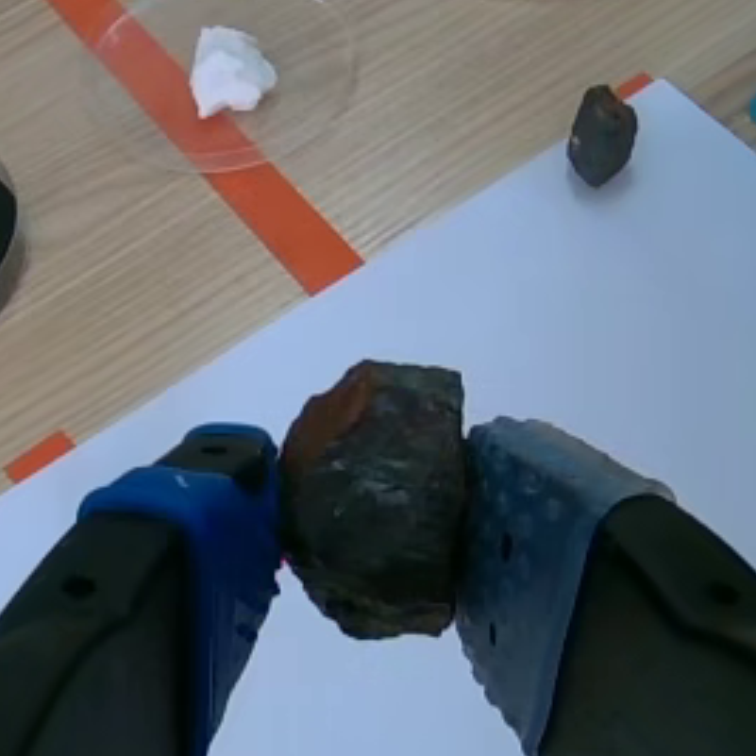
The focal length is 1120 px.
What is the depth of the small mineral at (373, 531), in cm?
13.3
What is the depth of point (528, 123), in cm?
34.7
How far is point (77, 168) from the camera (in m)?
0.356
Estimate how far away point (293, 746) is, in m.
0.265
